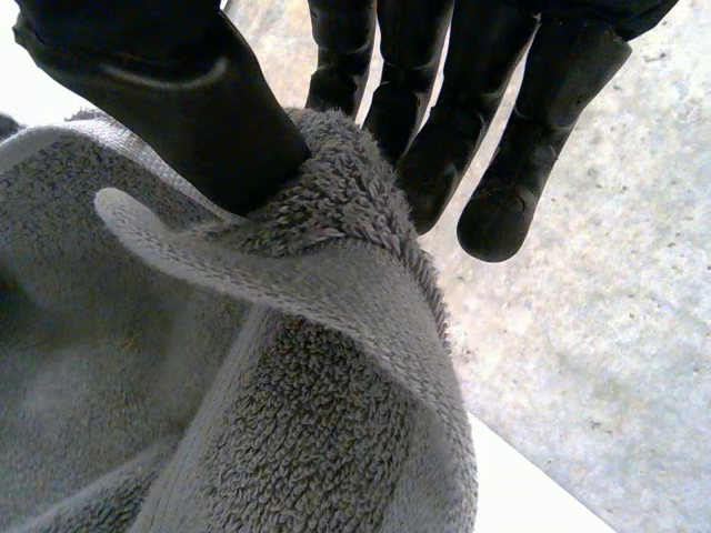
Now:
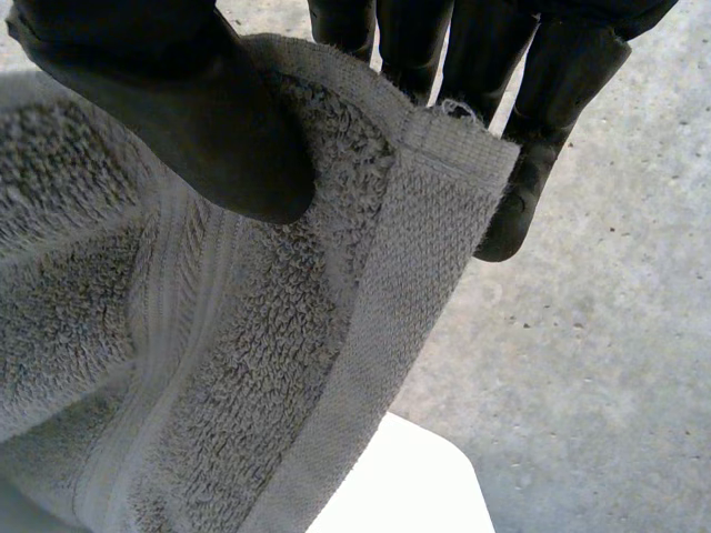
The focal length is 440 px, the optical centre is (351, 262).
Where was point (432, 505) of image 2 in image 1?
out of view
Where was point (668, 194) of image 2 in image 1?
out of view
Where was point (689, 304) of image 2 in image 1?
out of view
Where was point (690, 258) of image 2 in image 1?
out of view
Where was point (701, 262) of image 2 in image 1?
out of view
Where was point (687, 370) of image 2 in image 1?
out of view
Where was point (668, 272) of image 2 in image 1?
out of view
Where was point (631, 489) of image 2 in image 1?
out of view
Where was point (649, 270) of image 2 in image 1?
out of view
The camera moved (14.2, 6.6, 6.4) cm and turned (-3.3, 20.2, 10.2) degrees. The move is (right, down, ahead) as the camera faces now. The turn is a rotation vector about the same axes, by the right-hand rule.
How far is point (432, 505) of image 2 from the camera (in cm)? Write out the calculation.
Same point in image 1: out of view, so can't triangulate
Depth ≈ 47.8 cm
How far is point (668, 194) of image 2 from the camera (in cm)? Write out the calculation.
Same point in image 1: out of view, so can't triangulate
Depth ≈ 60.1 cm
